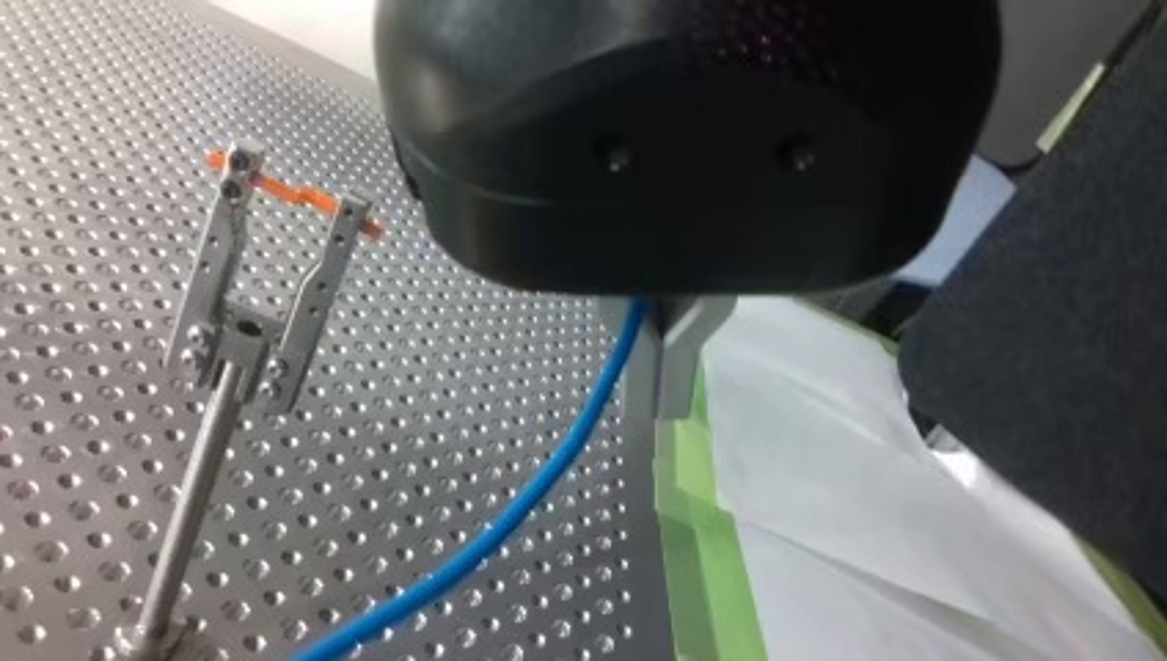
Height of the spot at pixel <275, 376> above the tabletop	4.5 inches
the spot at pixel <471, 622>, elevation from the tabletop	0.0 inches
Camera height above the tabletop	9.6 inches
